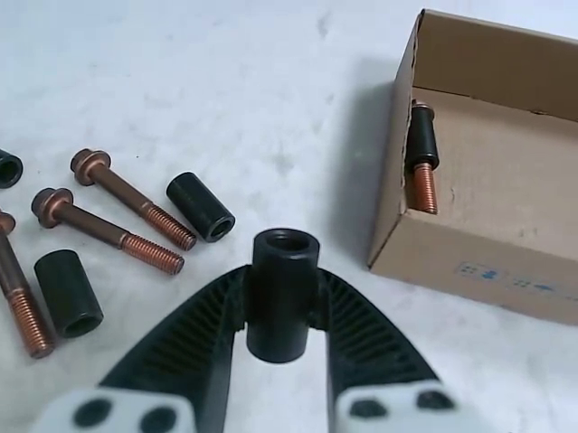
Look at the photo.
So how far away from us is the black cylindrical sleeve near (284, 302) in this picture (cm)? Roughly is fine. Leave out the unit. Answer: 12
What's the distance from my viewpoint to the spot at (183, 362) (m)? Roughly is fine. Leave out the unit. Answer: 0.09
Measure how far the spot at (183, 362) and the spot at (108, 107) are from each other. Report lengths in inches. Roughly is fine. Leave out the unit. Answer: 7
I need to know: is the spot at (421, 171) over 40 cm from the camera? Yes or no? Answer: No.
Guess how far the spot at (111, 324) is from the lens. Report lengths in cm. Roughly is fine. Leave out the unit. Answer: 17
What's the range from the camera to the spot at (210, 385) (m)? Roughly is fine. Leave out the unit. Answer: 0.08
